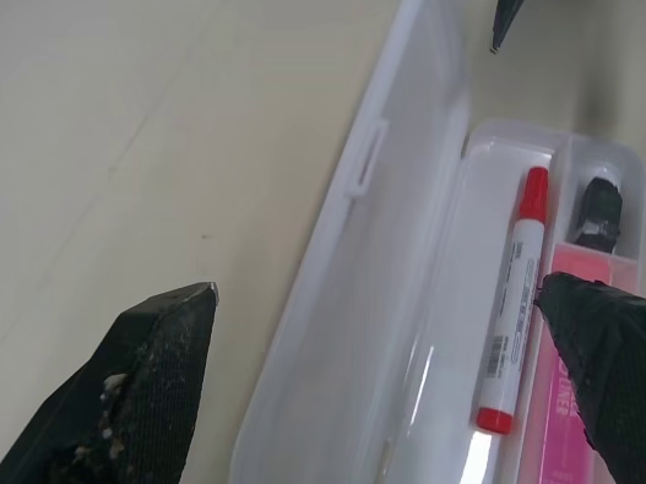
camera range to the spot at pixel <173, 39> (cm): 30.8
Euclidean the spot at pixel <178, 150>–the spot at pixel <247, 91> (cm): 5.3
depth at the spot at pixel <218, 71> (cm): 29.3
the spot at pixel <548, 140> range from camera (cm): 24.4
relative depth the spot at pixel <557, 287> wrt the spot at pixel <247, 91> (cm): -19.0
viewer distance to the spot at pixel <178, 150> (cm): 27.3
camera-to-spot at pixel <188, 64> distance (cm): 29.8
